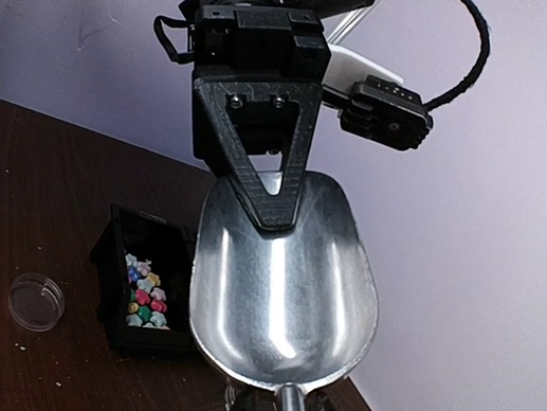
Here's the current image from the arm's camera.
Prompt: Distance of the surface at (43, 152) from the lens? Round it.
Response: 51cm

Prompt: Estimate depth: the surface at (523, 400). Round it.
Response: 47cm

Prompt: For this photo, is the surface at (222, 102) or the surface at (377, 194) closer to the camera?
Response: The surface at (222, 102)

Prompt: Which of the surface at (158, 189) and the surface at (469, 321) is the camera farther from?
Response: The surface at (158, 189)

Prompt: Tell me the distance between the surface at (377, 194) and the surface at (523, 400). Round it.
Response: 52cm

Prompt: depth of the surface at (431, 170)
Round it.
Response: 68cm

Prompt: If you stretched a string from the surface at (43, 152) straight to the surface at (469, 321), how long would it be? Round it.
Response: 80cm

